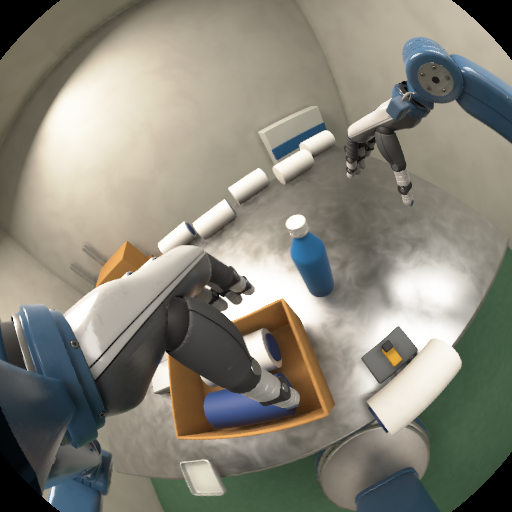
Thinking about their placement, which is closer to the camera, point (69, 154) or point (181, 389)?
point (181, 389)

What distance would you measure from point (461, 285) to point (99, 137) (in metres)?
2.12

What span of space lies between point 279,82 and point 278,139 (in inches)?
23.39

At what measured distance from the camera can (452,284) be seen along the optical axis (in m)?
0.28

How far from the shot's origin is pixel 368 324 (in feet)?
1.12

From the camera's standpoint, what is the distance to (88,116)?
827 millimetres

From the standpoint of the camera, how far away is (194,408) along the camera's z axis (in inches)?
13.09

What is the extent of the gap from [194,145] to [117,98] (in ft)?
2.68

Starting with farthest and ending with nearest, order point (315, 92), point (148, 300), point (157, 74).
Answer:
point (315, 92)
point (157, 74)
point (148, 300)

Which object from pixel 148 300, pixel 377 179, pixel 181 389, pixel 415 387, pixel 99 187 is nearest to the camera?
pixel 148 300

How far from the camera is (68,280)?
59.07 inches

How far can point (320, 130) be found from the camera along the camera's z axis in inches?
61.12

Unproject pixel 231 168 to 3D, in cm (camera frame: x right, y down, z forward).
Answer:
(-22.5, -80.4, 165.3)

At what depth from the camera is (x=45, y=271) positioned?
125.0cm

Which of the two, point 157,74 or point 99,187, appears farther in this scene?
point 99,187

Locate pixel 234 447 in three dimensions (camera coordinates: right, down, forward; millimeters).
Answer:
(-49, 433, 285)

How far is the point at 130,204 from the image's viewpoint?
4.762 feet

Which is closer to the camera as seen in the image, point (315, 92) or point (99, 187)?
point (99, 187)

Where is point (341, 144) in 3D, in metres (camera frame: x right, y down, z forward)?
(1.014, -1.323, 1.888)

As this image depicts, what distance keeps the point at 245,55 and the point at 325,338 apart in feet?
6.49

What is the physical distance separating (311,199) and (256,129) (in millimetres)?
1286

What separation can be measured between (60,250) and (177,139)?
166.4cm

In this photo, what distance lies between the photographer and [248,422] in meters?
0.26
